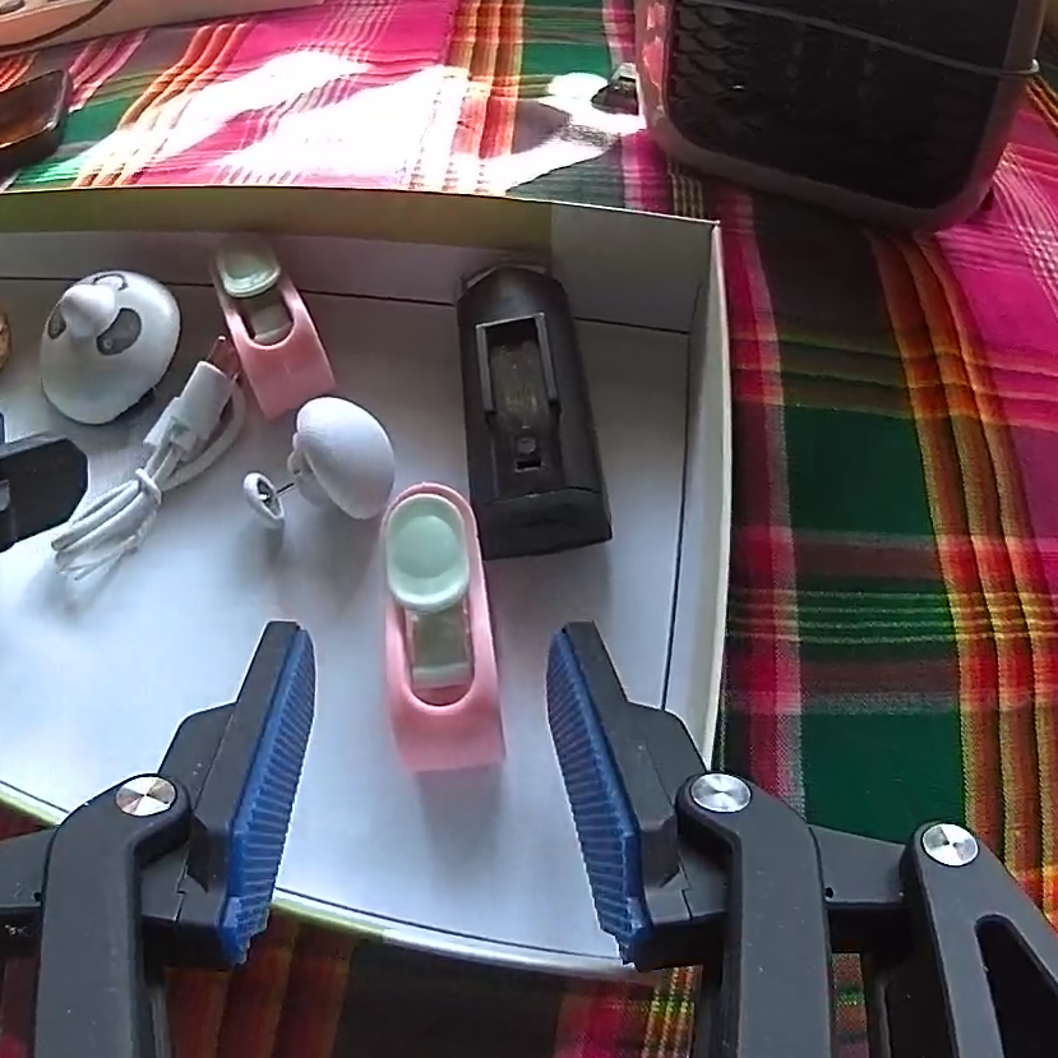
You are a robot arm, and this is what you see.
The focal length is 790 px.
Query: Looking at the picture, what's the actual width of the pink clip seen at [439, 660]?
Result: 0.018 m
Query: I want to know how far the pink clip seen at [439, 660] is from the camera.
Result: 0.125 m
